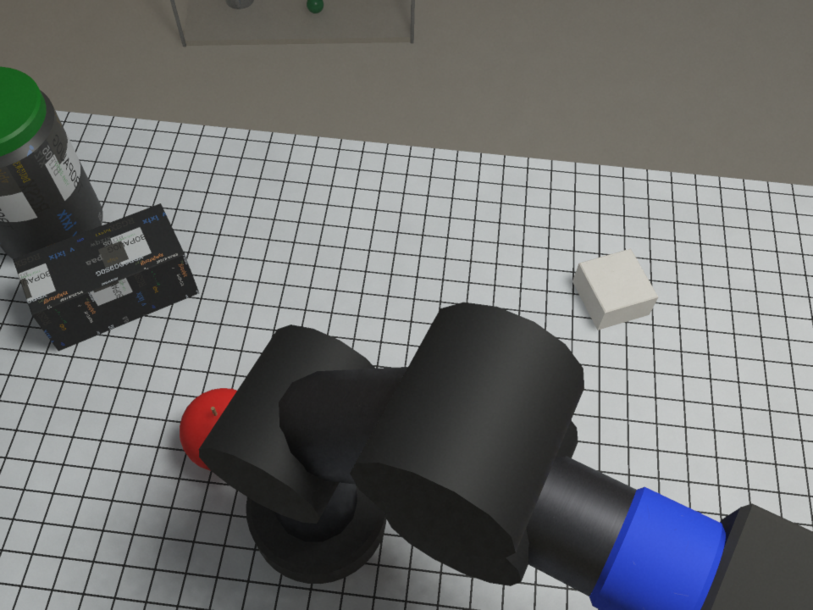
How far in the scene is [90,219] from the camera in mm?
701

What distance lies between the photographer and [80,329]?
0.66 meters

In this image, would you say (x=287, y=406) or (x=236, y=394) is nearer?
(x=287, y=406)

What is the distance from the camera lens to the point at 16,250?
2.246 feet

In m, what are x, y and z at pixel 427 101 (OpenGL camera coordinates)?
(0.049, 0.476, -1.958)

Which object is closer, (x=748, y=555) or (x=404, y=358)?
(x=748, y=555)

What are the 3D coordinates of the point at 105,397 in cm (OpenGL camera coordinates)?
(-23.3, -7.2, -64.7)

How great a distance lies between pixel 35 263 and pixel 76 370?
3.50 inches

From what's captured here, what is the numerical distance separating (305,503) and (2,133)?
362 millimetres

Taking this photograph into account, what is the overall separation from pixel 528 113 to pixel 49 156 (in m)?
1.47

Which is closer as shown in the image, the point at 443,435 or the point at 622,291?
the point at 443,435

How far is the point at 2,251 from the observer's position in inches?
28.18

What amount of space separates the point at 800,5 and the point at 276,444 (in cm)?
220.8

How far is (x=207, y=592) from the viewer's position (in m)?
0.57

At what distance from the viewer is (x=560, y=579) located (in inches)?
15.88

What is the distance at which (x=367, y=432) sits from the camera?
36.3 centimetres

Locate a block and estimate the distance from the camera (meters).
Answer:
(614, 289), 0.669 meters

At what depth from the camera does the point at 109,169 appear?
764 mm
